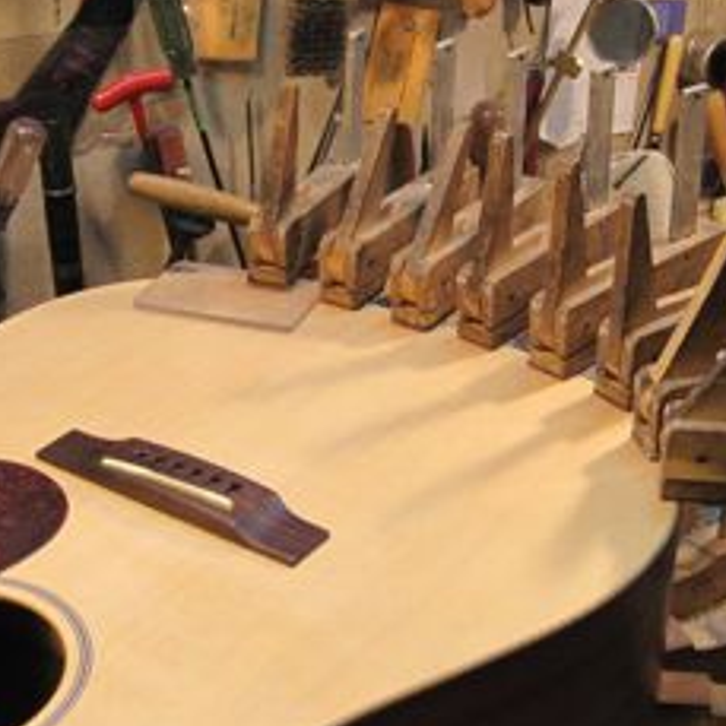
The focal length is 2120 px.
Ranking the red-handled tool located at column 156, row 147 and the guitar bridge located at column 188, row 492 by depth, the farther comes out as the red-handled tool.
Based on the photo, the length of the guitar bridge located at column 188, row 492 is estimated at 0.14 metres.
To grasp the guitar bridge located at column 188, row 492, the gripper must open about 0.03 metres.
